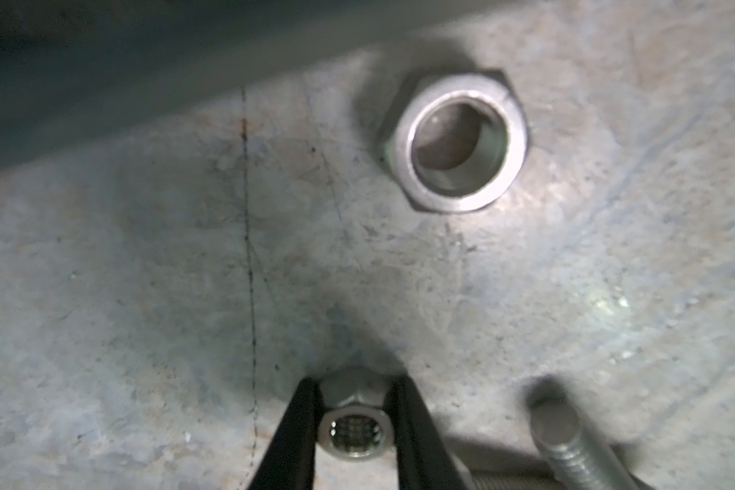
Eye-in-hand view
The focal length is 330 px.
A scanner reads this picture one horizontal line at a time, beginning with the top line. Which of the silver screw near (580, 458) or the silver nut near (484, 167) does it reach first?
(a) the silver screw
(b) the silver nut
Answer: (b)
To reach the silver screw near (580, 458) from the image centre, should the gripper move away from or towards the image's right edge?
(a) away from
(b) towards
Answer: (b)
